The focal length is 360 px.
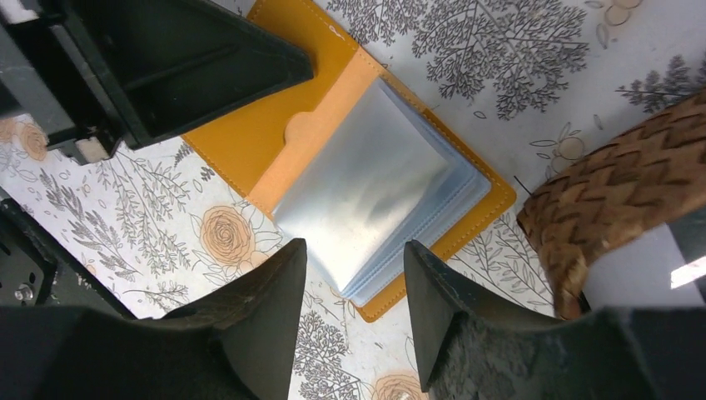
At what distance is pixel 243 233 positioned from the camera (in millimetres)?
220

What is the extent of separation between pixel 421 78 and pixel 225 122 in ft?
0.36

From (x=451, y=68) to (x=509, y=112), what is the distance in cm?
3.2

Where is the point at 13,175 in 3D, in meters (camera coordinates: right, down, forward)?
(-0.270, -0.023, 0.281)

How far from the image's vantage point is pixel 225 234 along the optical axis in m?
0.23

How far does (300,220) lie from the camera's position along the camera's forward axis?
17.7 centimetres

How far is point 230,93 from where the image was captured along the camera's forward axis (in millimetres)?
161

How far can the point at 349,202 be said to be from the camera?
16.5 centimetres

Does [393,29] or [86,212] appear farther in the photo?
[86,212]

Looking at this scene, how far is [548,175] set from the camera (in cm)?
15.8

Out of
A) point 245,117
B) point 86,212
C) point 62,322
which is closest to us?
point 62,322

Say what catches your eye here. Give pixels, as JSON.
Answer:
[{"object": "clear sleeves", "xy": [367, 184]}]

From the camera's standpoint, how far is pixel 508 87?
0.16 m

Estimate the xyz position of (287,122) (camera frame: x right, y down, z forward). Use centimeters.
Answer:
(-3.7, -4.3, 19.1)

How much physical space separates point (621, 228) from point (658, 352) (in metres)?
0.07

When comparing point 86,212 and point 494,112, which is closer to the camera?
point 494,112

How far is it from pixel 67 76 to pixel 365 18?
121mm

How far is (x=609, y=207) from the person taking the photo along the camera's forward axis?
0.321ft
